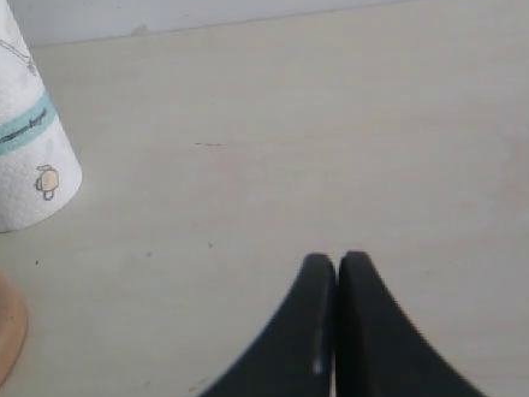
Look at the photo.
Relative to the hand, does the paper towel roll at (18, 165) fall on the left or right? Easy: left.
Quick check: fingertips to the paper towel roll at (18, 165), along the approach axis, how far? The paper towel roll at (18, 165): 26.9 cm.
